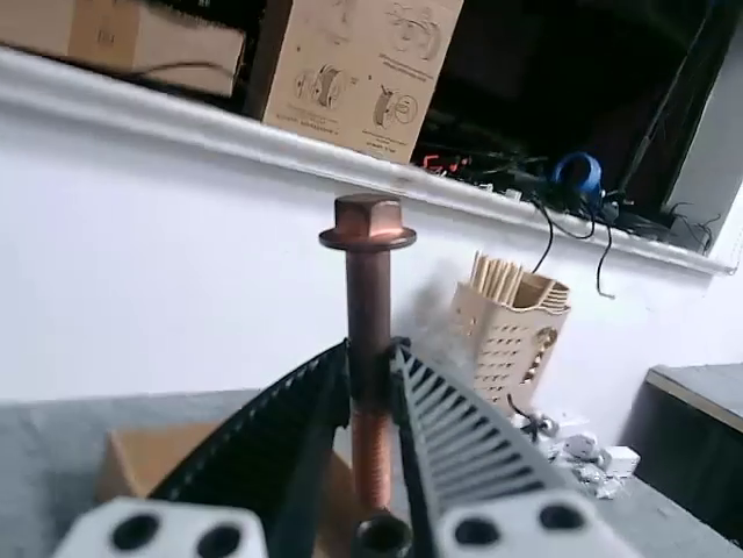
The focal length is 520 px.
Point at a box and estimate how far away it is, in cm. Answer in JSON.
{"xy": [344, 74], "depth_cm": 55.7}
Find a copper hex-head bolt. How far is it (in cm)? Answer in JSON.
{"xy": [369, 229], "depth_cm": 12.7}
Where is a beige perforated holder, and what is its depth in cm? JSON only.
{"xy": [512, 340], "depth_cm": 67.2}
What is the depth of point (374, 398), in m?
0.135
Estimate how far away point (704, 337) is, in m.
1.293
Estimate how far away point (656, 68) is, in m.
1.137
